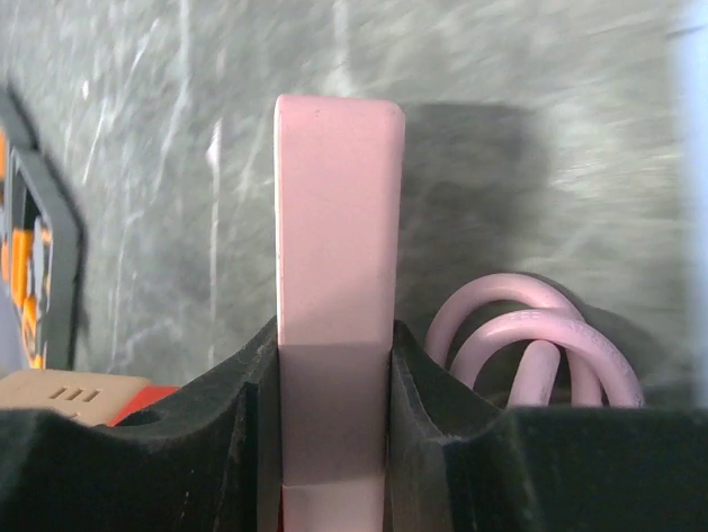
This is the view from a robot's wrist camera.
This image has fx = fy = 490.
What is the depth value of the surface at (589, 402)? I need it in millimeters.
The depth is 113 millimeters.
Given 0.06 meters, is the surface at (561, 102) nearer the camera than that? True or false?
false
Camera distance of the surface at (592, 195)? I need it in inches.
Roughly 4.4 inches from the viewpoint.
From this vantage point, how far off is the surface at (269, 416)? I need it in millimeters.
90 millimeters.
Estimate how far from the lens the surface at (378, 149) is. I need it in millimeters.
I'd say 94 millimeters.
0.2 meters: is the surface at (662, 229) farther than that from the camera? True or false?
false
